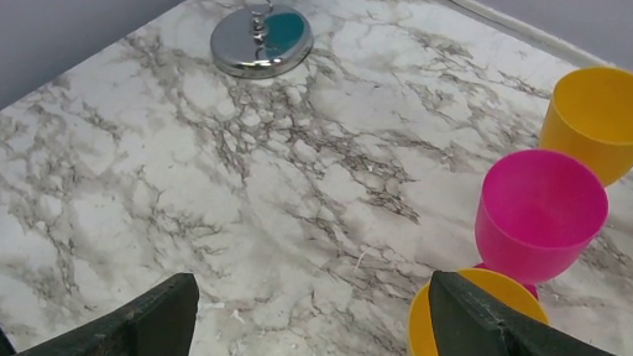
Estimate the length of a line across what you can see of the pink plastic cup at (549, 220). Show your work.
Actual size ≈ 7.9 cm
Edge pixels: (481, 191), (591, 239)
Apparent size = √((591 − 481)² + (239 − 191)²) = 120 px
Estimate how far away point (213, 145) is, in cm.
60.3
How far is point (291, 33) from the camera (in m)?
0.68
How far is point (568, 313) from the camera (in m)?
0.45
